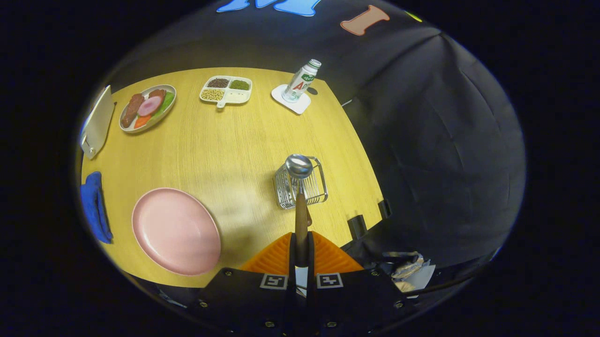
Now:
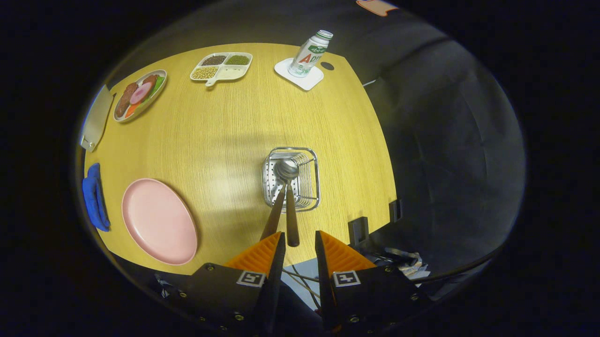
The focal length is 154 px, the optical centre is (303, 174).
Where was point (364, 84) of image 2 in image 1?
[343, 104]
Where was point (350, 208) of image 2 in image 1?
[347, 209]
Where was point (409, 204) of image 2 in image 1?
[396, 203]
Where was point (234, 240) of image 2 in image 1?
[255, 244]
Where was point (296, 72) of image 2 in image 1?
[290, 98]
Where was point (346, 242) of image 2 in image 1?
[349, 239]
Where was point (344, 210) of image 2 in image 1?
[342, 210]
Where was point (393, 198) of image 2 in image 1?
[381, 199]
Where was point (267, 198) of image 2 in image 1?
[280, 203]
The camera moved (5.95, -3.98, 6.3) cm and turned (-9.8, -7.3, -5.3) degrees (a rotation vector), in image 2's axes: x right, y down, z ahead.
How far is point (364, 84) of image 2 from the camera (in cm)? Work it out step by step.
Match in image 1: (343, 104)
Lens distortion: too large to triangulate
Depth ≈ 65.2 cm
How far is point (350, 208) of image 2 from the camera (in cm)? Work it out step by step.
Match in image 1: (347, 209)
Lens distortion: too large to triangulate
Depth ≈ 37.0 cm
